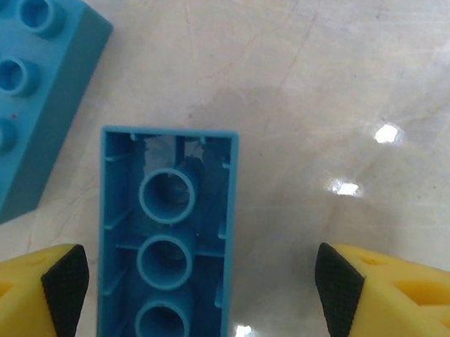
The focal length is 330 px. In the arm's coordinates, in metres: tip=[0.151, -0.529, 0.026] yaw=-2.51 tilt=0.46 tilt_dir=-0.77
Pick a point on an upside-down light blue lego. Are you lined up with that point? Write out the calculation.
Upside-down light blue lego: pixel (164, 237)
Where the gripper would land: (201, 261)
Gap right in the image ≈ -0.009 m
Gap up in the image ≈ 0.010 m
Image right, in the arm's axes = (cos(yaw), sin(yaw)) = (cos(-2.51), sin(-2.51)) = (-0.807, -0.590)
Image up, in the arm's axes = (-sin(yaw), cos(yaw)) = (0.590, -0.807)
Move = gap right · image right + gap up · image up = -0.009 · (-0.807, -0.590) + 0.010 · (0.590, -0.807) = (0.013, -0.003) m
Target = tip + move = (0.151, -0.529) + (0.013, -0.003) = (0.164, -0.532) m
Length of the move = √(0.013² + (-0.003)²) = 0.013 m
Lined up (within 0.02 m)? 0.013 < 0.02, so yes
